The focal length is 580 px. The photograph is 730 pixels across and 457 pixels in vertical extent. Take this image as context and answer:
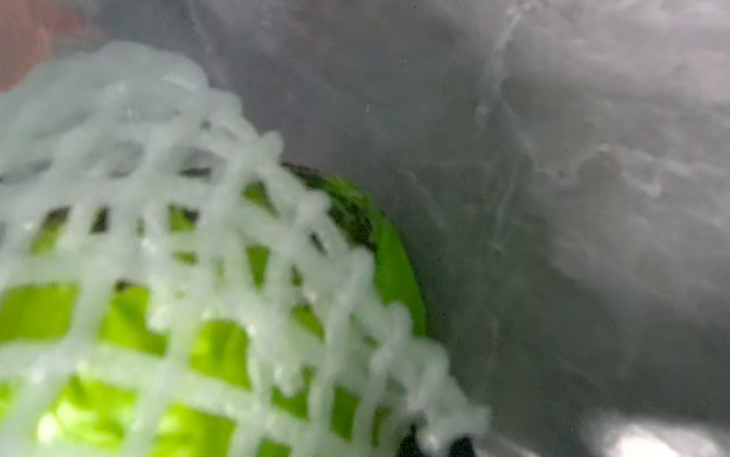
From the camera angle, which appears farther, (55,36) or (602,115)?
(55,36)

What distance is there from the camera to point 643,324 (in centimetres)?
9.2

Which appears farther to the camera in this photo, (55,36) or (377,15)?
(55,36)

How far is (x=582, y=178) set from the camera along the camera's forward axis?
97 mm

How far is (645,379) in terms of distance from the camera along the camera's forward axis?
3.65 inches

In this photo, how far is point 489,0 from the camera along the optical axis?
0.355 ft

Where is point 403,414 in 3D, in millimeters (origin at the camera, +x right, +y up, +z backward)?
(7, -27, -98)

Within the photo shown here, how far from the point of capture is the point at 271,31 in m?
0.16

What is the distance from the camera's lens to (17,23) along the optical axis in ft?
1.11

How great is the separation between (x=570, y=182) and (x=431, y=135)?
3.3 cm

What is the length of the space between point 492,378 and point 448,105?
0.165 ft

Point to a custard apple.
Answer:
(155,393)

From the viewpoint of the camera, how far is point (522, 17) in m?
0.10

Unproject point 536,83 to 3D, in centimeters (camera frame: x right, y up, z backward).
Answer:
(3.2, 2.5, -10.2)

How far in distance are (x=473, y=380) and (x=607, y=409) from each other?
0.03m

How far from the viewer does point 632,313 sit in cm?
9.3

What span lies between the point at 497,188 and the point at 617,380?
0.04 meters
